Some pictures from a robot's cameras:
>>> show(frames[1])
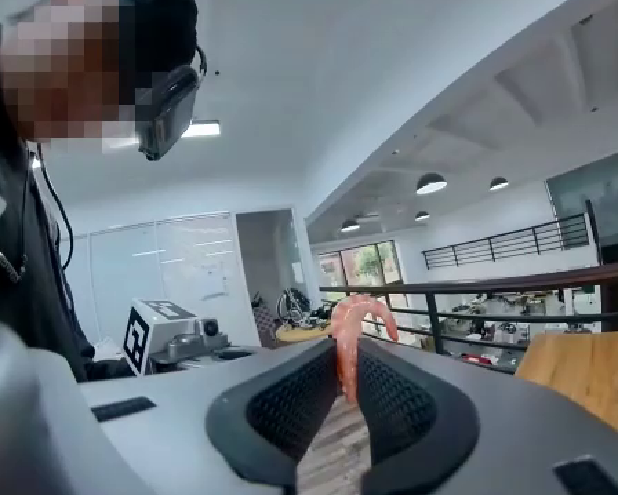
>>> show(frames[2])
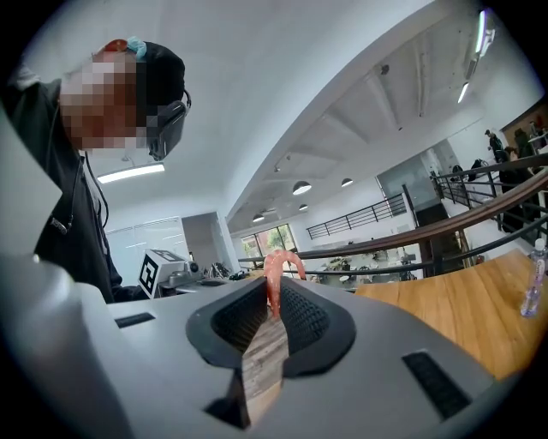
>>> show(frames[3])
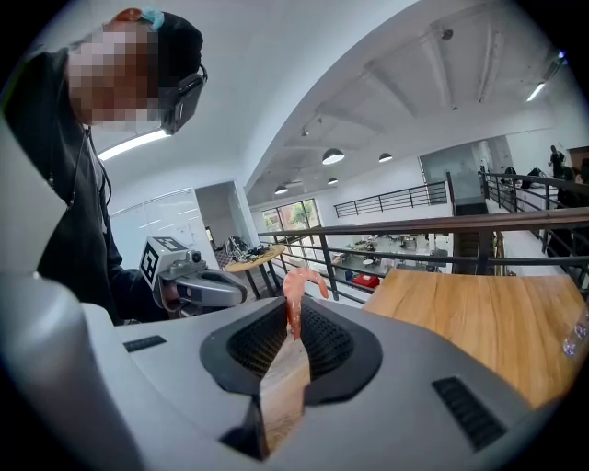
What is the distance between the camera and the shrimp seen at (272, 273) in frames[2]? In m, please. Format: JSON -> {"value_m": 0.11}
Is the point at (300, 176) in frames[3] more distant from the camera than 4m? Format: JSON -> {"value": true}
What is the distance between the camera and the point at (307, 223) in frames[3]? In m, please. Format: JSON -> {"value_m": 6.47}
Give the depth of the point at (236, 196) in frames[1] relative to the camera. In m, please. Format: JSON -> {"value_m": 2.62}
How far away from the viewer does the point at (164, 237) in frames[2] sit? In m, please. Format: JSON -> {"value_m": 2.04}
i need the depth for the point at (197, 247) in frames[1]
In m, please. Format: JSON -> {"value_m": 2.42}
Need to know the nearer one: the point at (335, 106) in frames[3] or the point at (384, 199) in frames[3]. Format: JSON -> {"value": "point at (335, 106) in frames[3]"}
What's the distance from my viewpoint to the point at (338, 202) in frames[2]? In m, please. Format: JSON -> {"value_m": 5.42}
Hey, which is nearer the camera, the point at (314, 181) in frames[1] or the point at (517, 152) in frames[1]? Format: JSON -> {"value": "point at (314, 181) in frames[1]"}
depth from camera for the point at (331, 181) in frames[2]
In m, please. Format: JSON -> {"value_m": 5.18}
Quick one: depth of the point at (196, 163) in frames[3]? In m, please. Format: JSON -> {"value_m": 2.11}
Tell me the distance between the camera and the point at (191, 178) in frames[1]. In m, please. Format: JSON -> {"value_m": 2.49}
